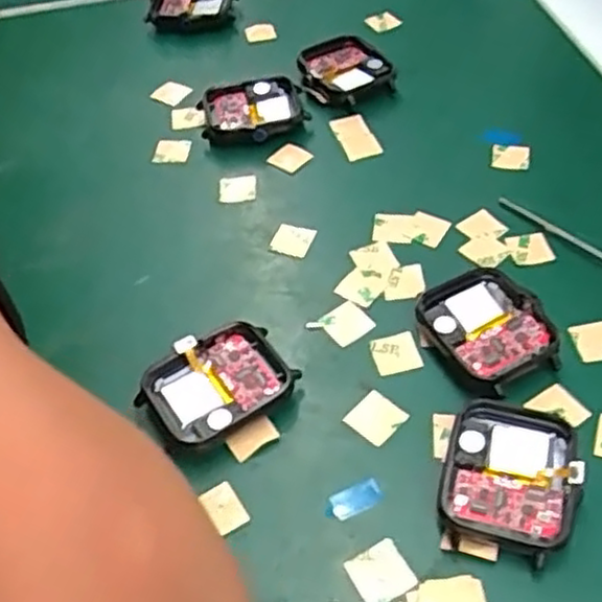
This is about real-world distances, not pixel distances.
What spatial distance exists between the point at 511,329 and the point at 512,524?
6.8 centimetres

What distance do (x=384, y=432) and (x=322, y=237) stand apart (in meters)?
0.089

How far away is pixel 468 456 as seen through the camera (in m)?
0.231

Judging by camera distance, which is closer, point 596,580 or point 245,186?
point 596,580

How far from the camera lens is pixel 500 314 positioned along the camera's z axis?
26.7 centimetres

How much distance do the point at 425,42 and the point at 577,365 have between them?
206 mm

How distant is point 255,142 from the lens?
340 millimetres

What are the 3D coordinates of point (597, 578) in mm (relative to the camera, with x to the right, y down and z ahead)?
(82, 77, 214)

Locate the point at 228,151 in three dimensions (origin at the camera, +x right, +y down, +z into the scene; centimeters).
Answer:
(-3.2, -6.7, 34.2)

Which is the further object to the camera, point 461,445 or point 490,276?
point 490,276

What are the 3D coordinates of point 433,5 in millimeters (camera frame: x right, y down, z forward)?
(72, -161, 410)

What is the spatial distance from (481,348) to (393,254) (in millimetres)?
59

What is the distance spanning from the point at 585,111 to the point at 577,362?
0.447 ft

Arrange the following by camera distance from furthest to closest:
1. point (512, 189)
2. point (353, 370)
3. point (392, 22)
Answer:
point (392, 22), point (512, 189), point (353, 370)

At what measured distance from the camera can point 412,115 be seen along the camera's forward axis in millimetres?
354

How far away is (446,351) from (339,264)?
0.061m

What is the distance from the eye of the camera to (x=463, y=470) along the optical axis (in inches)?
9.02

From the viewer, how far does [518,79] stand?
358 mm

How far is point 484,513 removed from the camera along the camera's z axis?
0.723 ft

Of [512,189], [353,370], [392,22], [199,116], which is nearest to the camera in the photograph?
[353,370]

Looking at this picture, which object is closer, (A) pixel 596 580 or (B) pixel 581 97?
(A) pixel 596 580

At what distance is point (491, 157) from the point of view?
1.088 ft

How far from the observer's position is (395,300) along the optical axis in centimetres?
28.1
